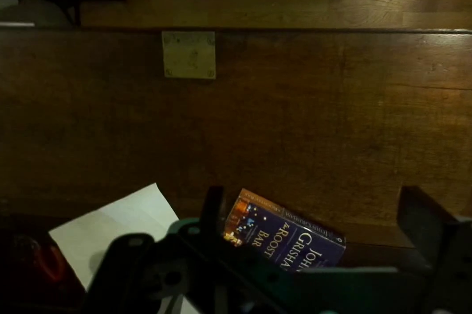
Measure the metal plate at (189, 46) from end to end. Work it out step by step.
Physical span ≈ 7.8 cm
Opposite edges: (163, 55), (214, 55)
Span in the image = 214 − 163 = 51 px
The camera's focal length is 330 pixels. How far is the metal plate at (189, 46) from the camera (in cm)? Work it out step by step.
Distance = focal length × physical span / span in the image = 330 × 7.8 / 51 = 50.5 cm
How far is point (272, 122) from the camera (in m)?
0.495
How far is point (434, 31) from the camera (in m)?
0.432
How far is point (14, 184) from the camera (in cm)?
59.8
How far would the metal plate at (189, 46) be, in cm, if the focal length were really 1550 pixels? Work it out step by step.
Distance = focal length × physical span / span in the image = 1550 × 7.8 / 51 = 237.1 cm
